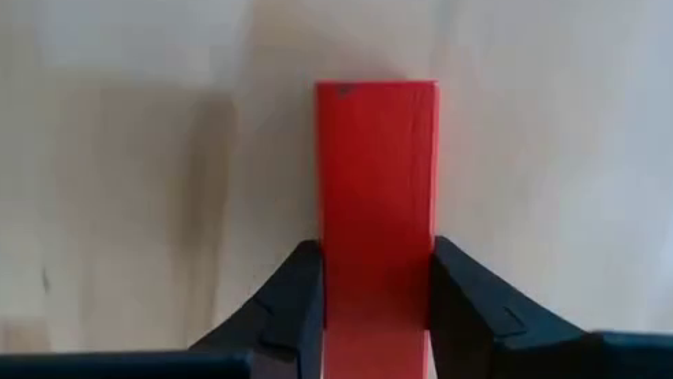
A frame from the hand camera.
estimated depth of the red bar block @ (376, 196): 9.2 cm.
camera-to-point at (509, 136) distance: 10.4 cm.
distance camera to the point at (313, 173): 10.5 cm.
